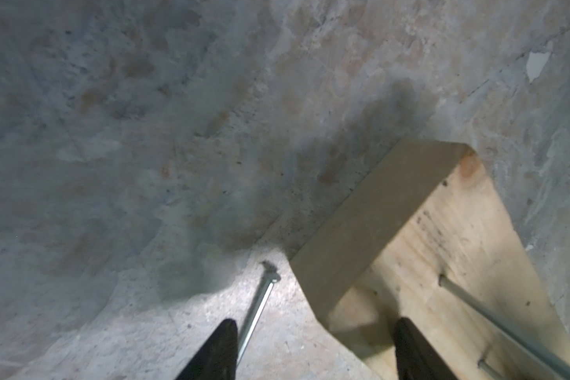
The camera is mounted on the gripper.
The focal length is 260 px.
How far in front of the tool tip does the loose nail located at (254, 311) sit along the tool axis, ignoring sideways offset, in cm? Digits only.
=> 1.8
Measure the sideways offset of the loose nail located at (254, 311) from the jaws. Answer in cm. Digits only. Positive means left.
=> +2.7
